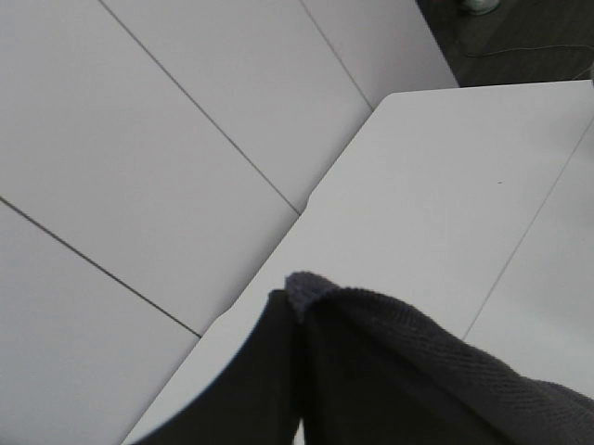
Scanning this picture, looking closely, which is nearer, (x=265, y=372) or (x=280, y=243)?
(x=265, y=372)

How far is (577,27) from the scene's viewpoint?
6.883ft

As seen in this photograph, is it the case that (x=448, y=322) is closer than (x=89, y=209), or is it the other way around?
(x=448, y=322)

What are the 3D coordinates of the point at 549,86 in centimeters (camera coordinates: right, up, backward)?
(53.0, 24.1, -96.3)

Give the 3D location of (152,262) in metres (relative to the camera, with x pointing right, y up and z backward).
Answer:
(-0.319, -0.136, -1.030)

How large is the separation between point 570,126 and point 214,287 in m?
0.838

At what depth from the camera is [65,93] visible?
0.878 meters

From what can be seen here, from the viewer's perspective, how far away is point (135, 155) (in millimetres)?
970

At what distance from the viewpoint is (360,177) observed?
1162 millimetres

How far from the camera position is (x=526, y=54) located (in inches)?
86.67

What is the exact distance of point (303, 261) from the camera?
1.082m

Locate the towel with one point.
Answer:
(418,372)

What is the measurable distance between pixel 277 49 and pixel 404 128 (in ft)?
1.252

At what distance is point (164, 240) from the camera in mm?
1038

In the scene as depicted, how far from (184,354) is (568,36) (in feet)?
6.957

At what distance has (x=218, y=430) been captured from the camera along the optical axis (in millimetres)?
61

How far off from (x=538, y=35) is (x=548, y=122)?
1636 millimetres

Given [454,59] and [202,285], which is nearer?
[202,285]
